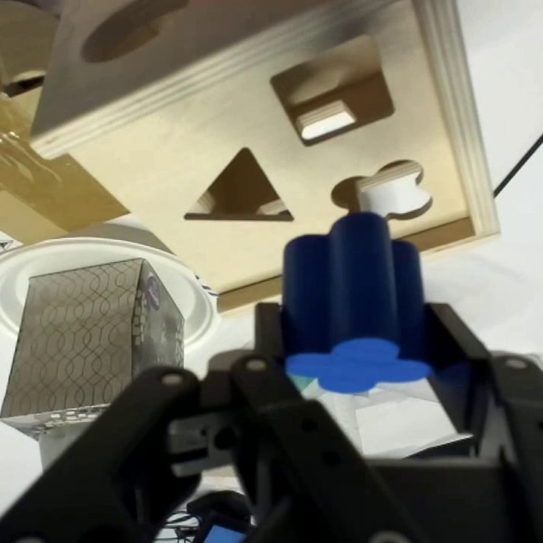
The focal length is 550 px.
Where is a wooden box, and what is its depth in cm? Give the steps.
Position in the image: (259, 118)
Edges: (42, 155), (483, 155)
Size in pixels = 483 - 42 = 441 px
Actual size ≈ 15.5 cm
Distance from the camera = focal length · actual size / size in pixels = 550 · 15.5 / 441 = 19.3 cm
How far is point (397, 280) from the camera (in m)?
0.158
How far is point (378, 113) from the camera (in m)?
0.198
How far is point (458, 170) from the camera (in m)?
0.213
